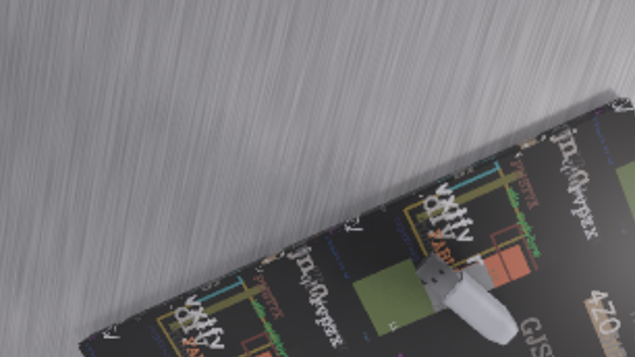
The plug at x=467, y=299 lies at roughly 180 millimeters from the camera.
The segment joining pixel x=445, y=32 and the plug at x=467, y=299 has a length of 83 millimeters.
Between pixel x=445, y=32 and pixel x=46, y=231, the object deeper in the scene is pixel x=46, y=231.
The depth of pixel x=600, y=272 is 184 millimeters.
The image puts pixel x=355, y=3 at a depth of 196 millimeters.
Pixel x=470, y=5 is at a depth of 190 millimeters.
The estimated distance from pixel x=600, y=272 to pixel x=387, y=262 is 70 millimeters.
